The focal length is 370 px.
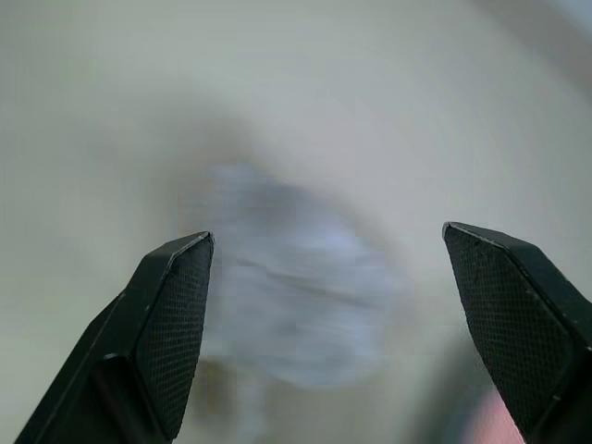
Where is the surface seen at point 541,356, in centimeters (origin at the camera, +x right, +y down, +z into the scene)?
(4.3, 2.3, 6.2)

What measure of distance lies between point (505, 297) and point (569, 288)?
11mm

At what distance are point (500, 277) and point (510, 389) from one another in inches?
0.88

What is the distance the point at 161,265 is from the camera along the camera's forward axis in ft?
0.237

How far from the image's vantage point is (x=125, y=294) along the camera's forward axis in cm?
6.6

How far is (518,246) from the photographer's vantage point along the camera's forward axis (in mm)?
74

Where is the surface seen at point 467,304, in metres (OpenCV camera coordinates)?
(0.044, 0.021, 0.090)

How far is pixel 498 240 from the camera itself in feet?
0.256

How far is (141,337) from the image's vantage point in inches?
2.35

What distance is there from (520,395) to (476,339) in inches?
0.68

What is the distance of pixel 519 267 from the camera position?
0.224 feet

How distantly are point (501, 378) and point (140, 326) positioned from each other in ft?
0.236

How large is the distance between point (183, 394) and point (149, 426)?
1.2cm

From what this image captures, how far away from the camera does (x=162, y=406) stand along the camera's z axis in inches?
2.57

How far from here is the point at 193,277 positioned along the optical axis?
3.39 inches

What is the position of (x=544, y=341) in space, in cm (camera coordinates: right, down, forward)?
(4.3, 2.0, 6.1)

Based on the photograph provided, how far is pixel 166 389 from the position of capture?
0.219ft
